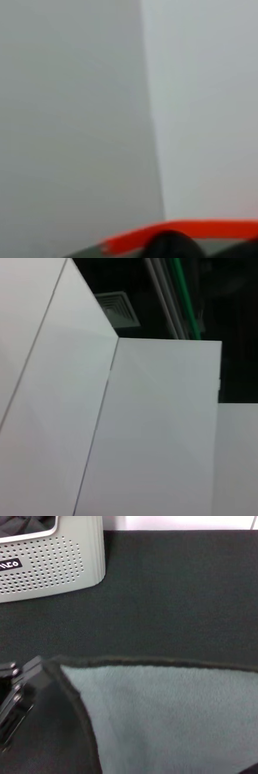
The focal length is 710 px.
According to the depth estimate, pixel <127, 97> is 40.9 inches from the camera.
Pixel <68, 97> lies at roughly 38.6 inches from the camera.
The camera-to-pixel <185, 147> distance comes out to 40.1 inches.
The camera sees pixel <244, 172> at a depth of 36.9 inches.
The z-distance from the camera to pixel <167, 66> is 40.5 inches.
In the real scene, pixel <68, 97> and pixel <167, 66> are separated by 6.0 inches, point to point.
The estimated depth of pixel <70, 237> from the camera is 38.4 inches.
